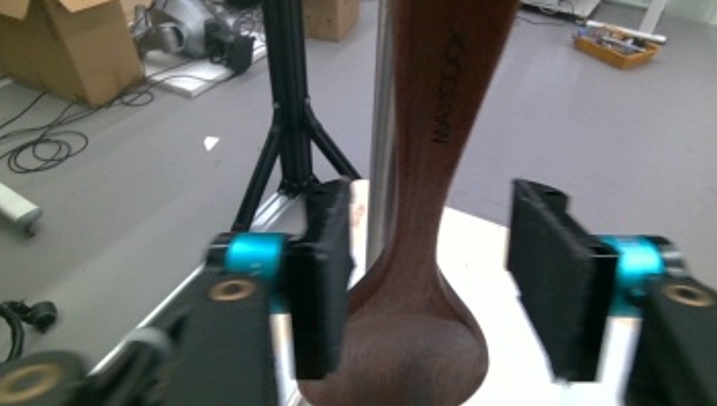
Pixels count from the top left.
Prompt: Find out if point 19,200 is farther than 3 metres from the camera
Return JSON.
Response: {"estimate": false}

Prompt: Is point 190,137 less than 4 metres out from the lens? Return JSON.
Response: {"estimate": true}

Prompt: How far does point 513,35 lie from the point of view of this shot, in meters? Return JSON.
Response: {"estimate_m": 2.70}

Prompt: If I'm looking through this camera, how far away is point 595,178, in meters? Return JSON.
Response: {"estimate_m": 1.65}

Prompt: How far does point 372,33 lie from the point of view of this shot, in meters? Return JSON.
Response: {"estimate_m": 2.66}

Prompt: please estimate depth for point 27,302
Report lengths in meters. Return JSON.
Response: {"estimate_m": 1.20}

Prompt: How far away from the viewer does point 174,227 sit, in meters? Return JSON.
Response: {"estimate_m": 1.41}

